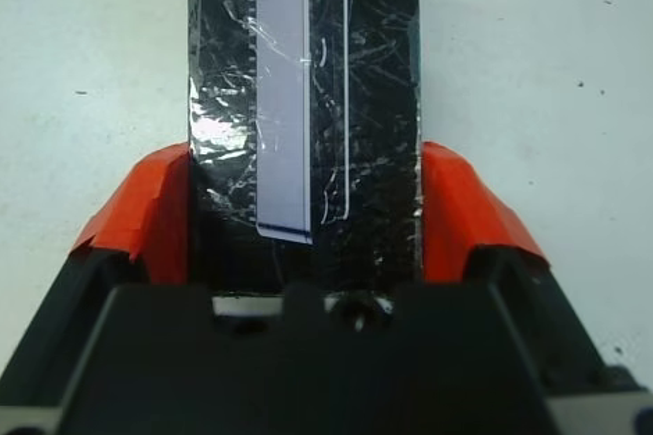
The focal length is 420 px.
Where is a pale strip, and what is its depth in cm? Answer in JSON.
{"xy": [281, 53], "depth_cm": 11.0}
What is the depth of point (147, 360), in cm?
5.0
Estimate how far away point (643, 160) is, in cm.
15.5
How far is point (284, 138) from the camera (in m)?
0.109
